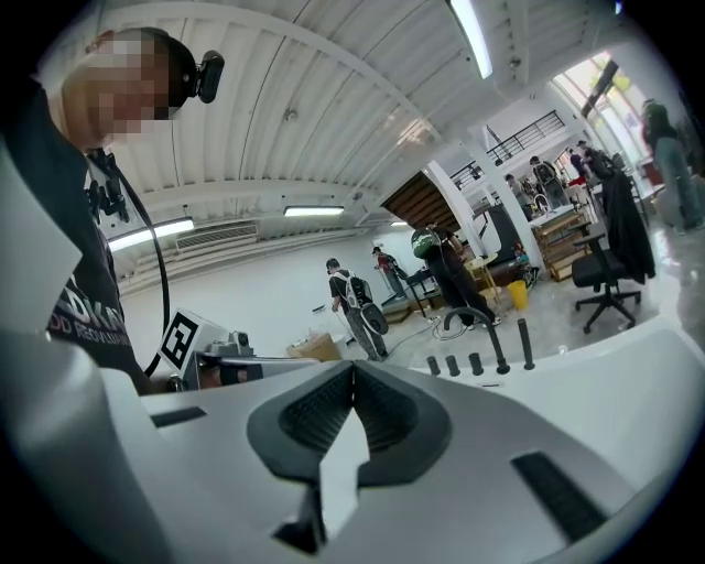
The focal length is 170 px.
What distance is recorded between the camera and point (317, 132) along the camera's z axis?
1.48 meters

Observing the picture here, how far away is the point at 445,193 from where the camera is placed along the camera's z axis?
2589 mm

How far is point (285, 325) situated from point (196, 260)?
1.82m

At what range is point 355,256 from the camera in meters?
4.38

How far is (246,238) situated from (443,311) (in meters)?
3.53

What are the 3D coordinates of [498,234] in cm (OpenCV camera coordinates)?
(253.2, -78.4, 232.4)

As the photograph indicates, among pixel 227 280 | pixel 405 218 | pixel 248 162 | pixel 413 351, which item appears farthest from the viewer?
pixel 405 218

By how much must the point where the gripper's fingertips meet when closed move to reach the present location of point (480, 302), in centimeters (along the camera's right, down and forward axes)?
(136.8, 19.3, 141.6)

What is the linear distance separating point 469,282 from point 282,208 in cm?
283.4

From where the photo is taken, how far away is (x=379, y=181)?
9.950 ft

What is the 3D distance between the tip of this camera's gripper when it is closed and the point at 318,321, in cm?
333.8

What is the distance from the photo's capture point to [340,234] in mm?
3892

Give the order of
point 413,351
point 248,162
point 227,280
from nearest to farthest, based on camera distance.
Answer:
point 248,162 → point 413,351 → point 227,280

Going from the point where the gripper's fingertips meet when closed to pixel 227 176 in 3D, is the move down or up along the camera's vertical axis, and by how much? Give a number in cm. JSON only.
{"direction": "up", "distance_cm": 119.0}

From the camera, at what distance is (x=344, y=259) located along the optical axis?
4.15 meters

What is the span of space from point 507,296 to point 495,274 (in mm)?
564

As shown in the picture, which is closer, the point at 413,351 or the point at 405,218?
the point at 413,351

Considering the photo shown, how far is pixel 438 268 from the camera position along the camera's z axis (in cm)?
170.1

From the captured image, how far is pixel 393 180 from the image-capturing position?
2936mm

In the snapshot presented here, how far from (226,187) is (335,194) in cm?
166.5

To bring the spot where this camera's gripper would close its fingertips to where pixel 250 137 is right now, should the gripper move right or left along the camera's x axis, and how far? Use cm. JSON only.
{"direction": "left", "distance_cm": 95.4}

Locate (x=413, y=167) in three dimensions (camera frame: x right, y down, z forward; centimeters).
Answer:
(109.7, -199.7, 259.6)

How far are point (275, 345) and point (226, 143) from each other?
9.519 feet

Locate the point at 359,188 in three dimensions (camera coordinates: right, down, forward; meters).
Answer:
(0.134, -1.681, 2.904)

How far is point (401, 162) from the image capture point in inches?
104.82

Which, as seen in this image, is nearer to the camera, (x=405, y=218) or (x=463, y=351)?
(x=463, y=351)
